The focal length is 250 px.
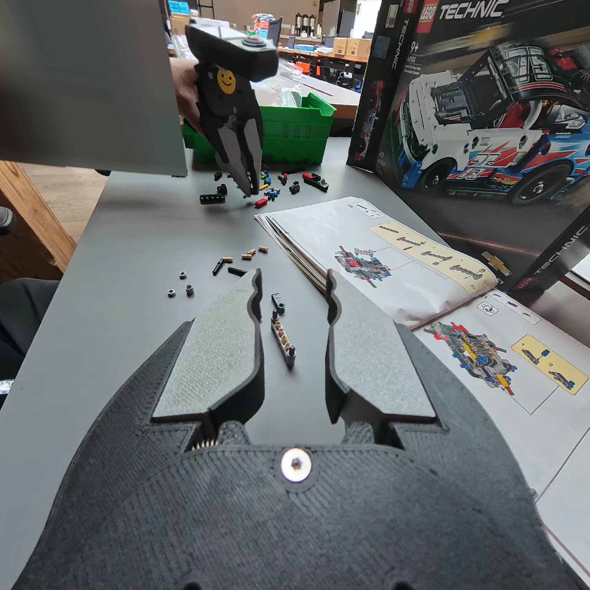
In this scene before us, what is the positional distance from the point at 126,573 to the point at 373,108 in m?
0.63

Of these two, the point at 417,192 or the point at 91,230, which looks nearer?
the point at 91,230

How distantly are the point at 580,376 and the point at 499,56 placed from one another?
1.137ft

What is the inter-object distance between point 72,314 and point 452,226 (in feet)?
1.53

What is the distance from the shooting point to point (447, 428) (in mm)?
60

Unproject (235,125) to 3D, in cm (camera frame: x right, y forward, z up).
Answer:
(-8.6, 35.8, 24.5)

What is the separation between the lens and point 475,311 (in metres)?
0.27

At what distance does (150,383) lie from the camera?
0.230 ft

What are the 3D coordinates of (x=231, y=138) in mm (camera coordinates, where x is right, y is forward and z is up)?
(-87, 340, 215)

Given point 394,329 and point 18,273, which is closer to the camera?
point 394,329

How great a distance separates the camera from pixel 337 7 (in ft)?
16.22

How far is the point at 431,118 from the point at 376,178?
0.504ft

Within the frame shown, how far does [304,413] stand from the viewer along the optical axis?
0.603ft

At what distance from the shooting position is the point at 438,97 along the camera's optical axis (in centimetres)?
36.3

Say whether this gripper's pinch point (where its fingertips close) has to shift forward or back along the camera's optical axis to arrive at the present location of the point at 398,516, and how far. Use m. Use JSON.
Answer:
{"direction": "back", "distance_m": 0.110}

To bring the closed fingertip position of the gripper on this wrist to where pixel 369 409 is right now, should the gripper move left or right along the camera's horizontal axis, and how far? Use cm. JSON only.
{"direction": "right", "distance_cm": 2.0}

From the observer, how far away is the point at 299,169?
0.51 metres

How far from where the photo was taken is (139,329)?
8.80 inches

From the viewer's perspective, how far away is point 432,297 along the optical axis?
261 mm

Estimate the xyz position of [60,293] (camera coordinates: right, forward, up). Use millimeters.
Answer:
(-232, 245, 1)

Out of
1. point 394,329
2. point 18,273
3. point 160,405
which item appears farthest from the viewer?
point 18,273

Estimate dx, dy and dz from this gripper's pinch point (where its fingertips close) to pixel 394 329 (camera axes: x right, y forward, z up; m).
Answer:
(0.037, -0.062, -0.027)

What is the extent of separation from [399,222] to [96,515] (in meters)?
0.43

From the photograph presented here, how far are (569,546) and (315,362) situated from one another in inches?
6.99

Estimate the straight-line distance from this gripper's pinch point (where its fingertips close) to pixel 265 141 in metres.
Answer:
0.46

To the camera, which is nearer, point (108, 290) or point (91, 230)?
point (108, 290)

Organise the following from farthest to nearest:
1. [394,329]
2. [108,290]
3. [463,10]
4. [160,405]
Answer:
[463,10]
[108,290]
[394,329]
[160,405]
